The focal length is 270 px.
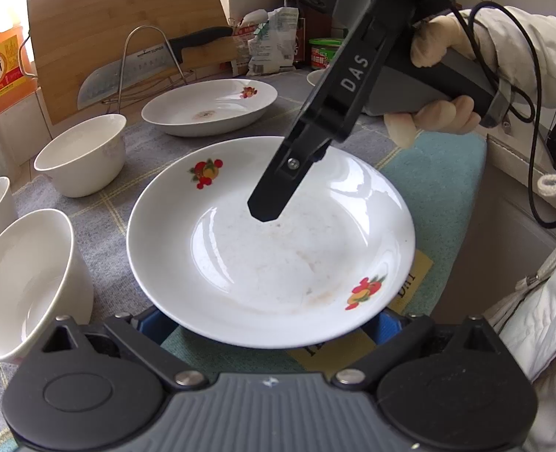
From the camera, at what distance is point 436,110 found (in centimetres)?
13.7

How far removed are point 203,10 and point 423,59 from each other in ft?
1.47

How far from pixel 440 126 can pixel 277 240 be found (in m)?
0.13

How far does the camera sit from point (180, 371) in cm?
6.0

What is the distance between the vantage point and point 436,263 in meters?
0.17

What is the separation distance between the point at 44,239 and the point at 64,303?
0.07m

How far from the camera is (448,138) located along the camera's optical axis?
32.9 cm

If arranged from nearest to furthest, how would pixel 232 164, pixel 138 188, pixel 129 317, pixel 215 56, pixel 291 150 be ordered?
pixel 129 317, pixel 291 150, pixel 232 164, pixel 138 188, pixel 215 56

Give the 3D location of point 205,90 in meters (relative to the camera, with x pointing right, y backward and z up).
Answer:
(-0.110, -0.377, 0.211)

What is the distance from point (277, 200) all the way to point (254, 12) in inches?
23.18

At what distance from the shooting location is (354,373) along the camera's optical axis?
0.198ft

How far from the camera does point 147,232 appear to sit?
146 mm

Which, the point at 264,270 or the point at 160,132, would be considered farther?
the point at 160,132

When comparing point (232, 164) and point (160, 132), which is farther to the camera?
point (160, 132)

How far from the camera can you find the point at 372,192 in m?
0.18

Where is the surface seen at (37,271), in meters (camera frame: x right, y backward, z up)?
(-0.172, -0.138, -0.031)

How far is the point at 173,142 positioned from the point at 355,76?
25.6 cm

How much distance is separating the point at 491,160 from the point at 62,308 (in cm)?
62.2

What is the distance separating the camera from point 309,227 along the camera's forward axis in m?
0.18

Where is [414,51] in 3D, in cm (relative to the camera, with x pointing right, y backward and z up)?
(7.6, -11.6, 9.7)

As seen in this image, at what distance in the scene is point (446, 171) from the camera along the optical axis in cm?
26.2

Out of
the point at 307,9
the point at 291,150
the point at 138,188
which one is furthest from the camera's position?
the point at 307,9

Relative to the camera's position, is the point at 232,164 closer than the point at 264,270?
No
